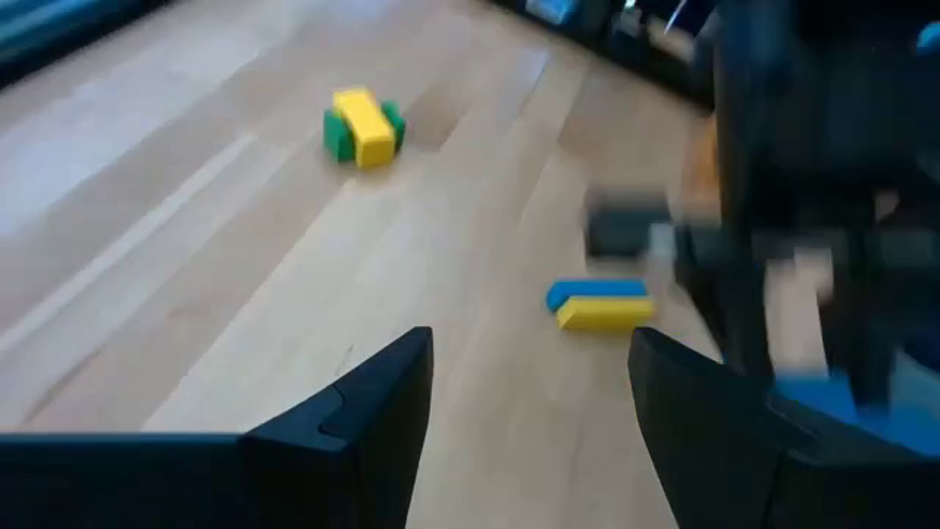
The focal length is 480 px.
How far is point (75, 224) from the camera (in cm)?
30.5
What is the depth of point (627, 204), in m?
0.209
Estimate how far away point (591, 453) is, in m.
0.316
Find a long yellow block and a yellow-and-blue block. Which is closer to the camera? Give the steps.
Long yellow block: pixel (357, 108), depth ≈ 39.1 cm
Yellow-and-blue block: pixel (592, 303), depth ≈ 35.4 cm
Compare the depths: 35.4 < 39.1
Closer: yellow-and-blue block
